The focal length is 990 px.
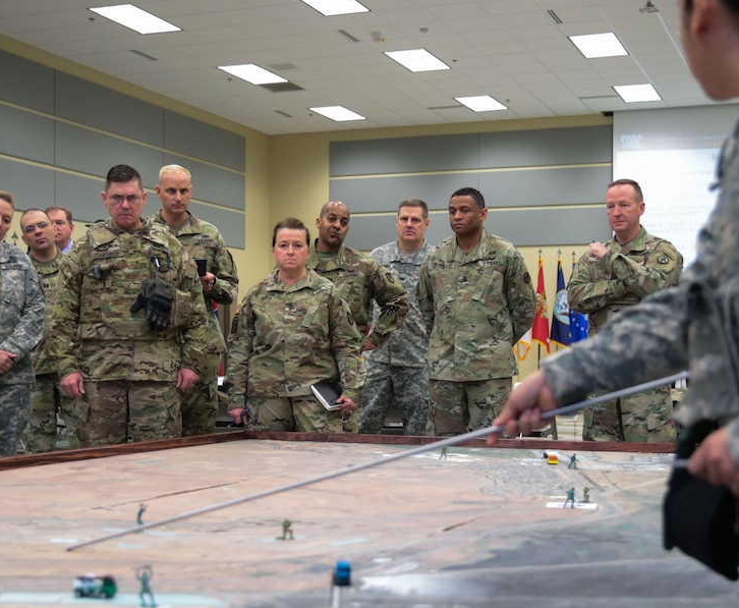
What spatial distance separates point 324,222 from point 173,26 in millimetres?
4334

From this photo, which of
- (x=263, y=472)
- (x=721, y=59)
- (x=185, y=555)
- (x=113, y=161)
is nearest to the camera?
(x=721, y=59)

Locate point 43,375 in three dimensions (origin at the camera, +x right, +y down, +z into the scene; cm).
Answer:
(-182, 40, 554)

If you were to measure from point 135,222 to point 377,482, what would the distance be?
81.7 inches

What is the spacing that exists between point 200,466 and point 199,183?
9.40 meters

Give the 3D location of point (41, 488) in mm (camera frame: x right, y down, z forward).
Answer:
(-790, 444, 2387)

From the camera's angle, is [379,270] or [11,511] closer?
[11,511]

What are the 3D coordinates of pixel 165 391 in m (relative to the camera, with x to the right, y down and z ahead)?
(-0.84, 0.36, 4.09)

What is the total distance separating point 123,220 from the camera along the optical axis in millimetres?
4102

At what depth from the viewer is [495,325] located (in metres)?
4.84

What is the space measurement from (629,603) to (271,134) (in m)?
12.5

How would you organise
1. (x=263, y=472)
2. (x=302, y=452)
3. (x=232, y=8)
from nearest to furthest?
1. (x=263, y=472)
2. (x=302, y=452)
3. (x=232, y=8)

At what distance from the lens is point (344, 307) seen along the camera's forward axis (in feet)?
13.8

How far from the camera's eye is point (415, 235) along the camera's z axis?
595cm

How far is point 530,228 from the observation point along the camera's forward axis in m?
12.2

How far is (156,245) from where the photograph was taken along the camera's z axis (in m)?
4.12

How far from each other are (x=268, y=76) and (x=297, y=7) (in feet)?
7.50

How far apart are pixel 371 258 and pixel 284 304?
1403 mm

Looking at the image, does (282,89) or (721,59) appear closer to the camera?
(721,59)

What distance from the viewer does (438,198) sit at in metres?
12.6

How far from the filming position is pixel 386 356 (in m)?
5.78

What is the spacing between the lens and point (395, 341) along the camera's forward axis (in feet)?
18.9
